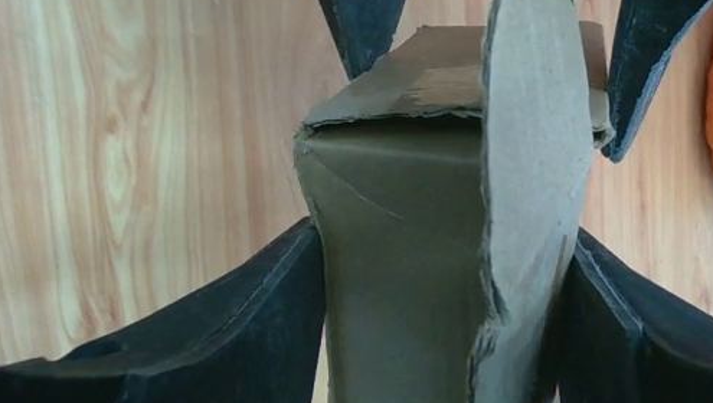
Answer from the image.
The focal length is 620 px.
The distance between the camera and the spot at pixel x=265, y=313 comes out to 9.9 cm.
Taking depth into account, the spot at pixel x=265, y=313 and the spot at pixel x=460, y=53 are 7.7 cm apart.
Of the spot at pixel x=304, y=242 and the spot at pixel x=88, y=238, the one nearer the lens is the spot at pixel x=304, y=242.
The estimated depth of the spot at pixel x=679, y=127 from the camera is 47.2 cm.
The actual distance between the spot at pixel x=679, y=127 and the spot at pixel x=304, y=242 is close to 44.5 cm.
